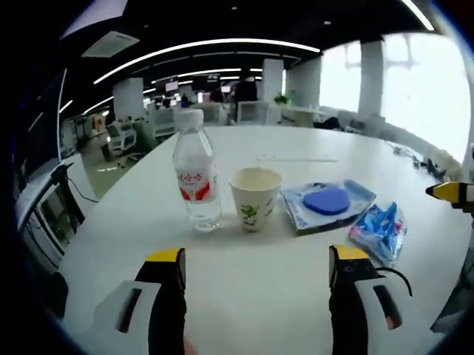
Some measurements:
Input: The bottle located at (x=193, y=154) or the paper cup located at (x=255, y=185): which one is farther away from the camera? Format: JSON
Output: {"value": "paper cup"}
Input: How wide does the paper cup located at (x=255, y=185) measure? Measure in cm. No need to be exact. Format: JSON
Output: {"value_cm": 6}
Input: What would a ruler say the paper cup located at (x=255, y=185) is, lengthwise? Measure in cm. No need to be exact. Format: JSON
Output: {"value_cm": 9}
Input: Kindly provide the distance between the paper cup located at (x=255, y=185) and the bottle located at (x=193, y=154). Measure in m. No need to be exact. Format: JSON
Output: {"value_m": 0.11}
